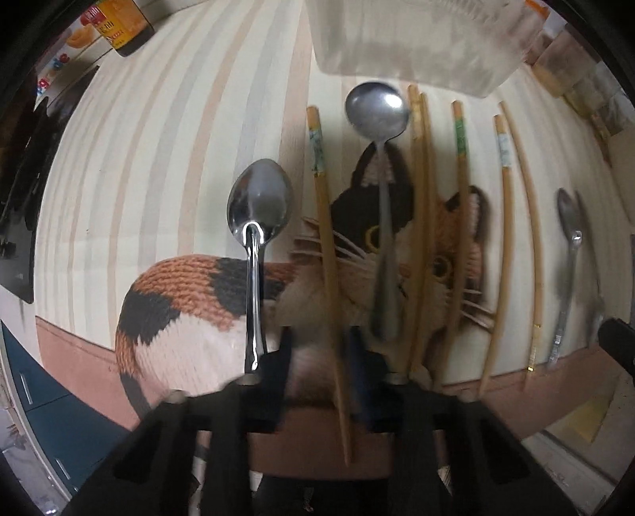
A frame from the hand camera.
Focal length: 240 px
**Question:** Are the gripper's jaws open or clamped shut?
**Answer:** open, with a gap

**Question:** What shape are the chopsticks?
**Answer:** They are long, thin, straight sticks.

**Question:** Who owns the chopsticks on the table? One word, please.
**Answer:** Unknown

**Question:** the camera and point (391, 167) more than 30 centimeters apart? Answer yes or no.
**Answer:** No.

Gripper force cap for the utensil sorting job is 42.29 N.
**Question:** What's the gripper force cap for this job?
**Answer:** The gripper force cap is 42.29 N.

